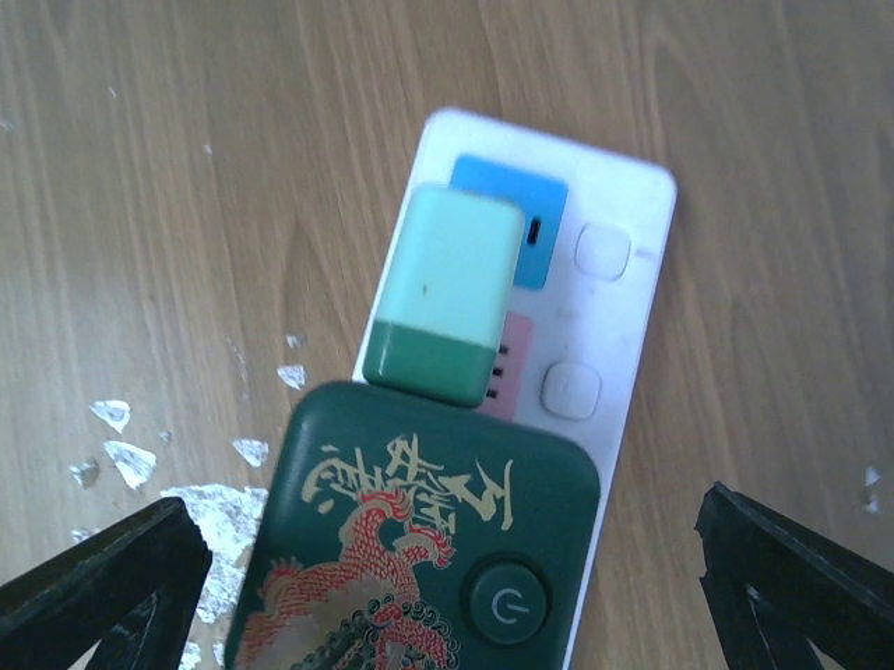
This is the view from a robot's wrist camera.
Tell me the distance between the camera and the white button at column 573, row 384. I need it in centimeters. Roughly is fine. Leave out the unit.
15
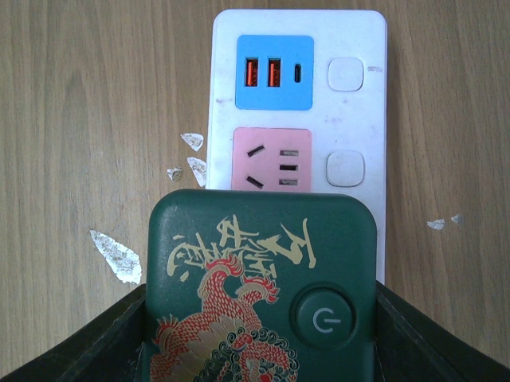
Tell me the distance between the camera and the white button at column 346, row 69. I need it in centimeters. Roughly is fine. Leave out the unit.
14
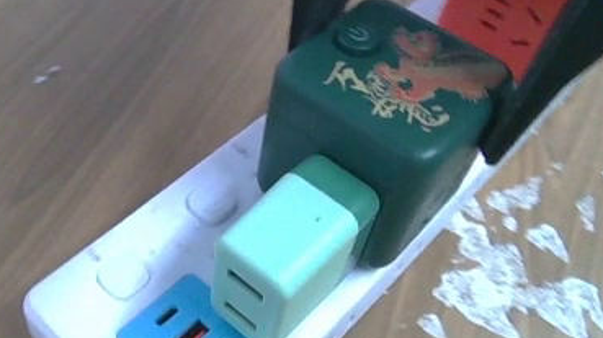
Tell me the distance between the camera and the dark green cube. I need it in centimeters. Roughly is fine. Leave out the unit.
18
